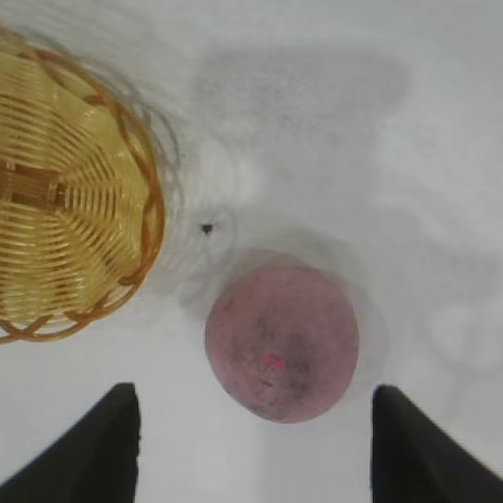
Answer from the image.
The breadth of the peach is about 0.063 metres.
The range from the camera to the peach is 0.226 metres.
